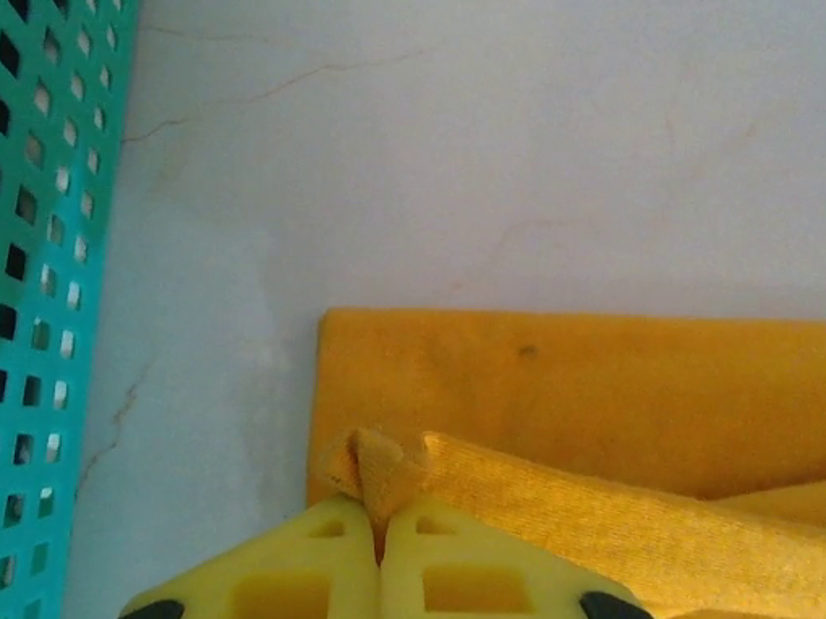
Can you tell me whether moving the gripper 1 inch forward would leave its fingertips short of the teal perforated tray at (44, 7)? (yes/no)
yes

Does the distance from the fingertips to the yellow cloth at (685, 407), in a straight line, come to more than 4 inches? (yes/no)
no

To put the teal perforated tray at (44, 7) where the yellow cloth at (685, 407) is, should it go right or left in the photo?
right

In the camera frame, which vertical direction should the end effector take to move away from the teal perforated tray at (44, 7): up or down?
down

